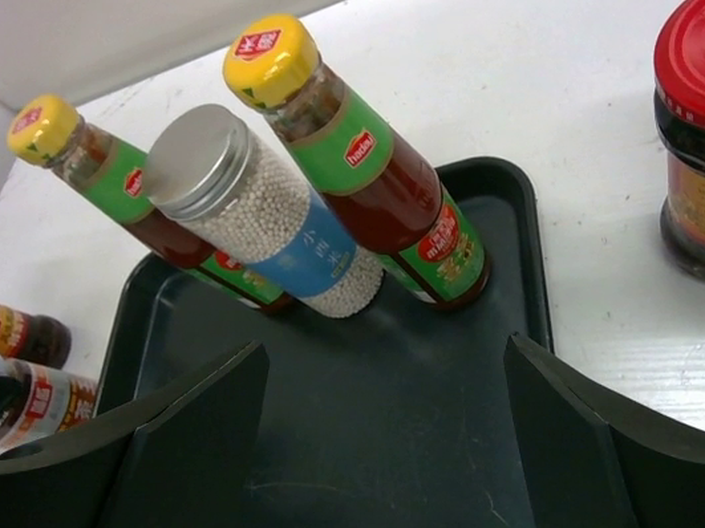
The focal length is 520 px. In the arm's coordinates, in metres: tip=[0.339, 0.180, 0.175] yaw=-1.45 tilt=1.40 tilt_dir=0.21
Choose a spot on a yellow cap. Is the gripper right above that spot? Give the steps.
Yellow cap: at (274, 56)
Spot straight below the gripper: (524, 449)
Offset right in the picture ≈ -0.020 m
Offset up in the picture ≈ 0.092 m
Picture right, in the arm's axes = (cos(yaw), sin(yaw)) = (cos(-1.45), sin(-1.45)) = (0.121, -0.993)
Picture up, in the arm's axes = (-sin(yaw), cos(yaw)) = (0.993, 0.121)
Move = offset right * picture right + offset up * picture up = -0.020 * (0.121, -0.993) + 0.092 * (0.993, 0.121) = (0.089, 0.031) m
Goal = tip + move = (0.339, 0.180) + (0.089, 0.031) = (0.428, 0.211) m
Distance to move = sqrt(0.089^2 + 0.031^2) = 0.094 m
Lined up (within 0.02 m)? 0.094 >= 0.02, so no
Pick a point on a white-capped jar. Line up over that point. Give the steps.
White-capped jar: at (211, 178)
Spot straight below the gripper: (524, 449)
Offset right in the picture ≈ -0.087 m
Offset up in the picture ≈ 0.097 m
Picture right, in the arm's axes = (cos(yaw), sin(yaw)) = (cos(-1.45), sin(-1.45)) = (0.121, -0.993)
Picture up, in the arm's axes = (-sin(yaw), cos(yaw)) = (0.993, 0.121)
Move = offset right * picture right + offset up * picture up = -0.087 * (0.121, -0.993) + 0.097 * (0.993, 0.121) = (0.086, 0.098) m
Goal = tip + move = (0.339, 0.180) + (0.086, 0.098) = (0.425, 0.278) m
Distance to move = sqrt(0.086^2 + 0.098^2) = 0.130 m
Lined up already (within 0.02 m)? 0.130 >= 0.02, so no
